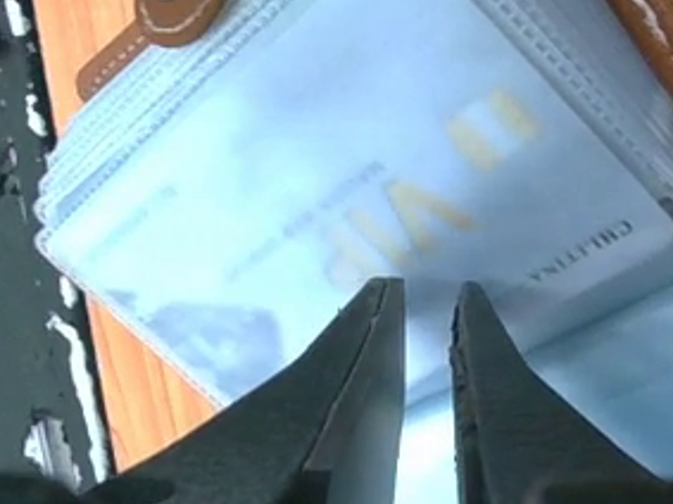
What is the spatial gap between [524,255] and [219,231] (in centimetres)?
4.7

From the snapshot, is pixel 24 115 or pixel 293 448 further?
pixel 24 115

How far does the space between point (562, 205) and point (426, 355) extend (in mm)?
35

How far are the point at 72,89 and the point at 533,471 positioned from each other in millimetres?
150

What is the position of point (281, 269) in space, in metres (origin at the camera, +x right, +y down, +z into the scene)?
(-0.008, 0.002, 0.158)

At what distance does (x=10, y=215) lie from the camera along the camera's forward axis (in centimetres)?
22.8

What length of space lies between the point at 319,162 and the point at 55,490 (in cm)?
10.6

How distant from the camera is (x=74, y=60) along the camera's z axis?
0.201 meters

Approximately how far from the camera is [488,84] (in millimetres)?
127

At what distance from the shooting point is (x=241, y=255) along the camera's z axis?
15.9 cm

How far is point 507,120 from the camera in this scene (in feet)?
0.422

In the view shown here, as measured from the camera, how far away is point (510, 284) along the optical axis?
0.142m

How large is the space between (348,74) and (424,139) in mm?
13

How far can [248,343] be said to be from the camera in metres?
0.169

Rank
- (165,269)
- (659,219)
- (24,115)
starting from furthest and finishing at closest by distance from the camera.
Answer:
(24,115) → (165,269) → (659,219)

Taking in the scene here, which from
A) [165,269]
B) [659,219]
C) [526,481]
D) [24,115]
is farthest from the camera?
[24,115]

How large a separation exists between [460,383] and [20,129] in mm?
135

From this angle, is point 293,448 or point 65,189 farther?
point 65,189

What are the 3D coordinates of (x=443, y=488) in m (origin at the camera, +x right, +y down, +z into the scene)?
(0.017, 0.036, 0.161)

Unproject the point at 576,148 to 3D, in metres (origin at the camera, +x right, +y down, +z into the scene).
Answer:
(0.031, -0.013, 0.127)

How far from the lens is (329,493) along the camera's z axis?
8.1cm

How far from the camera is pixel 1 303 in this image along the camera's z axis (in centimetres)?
24.0

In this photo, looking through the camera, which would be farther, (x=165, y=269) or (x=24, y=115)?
(x=24, y=115)
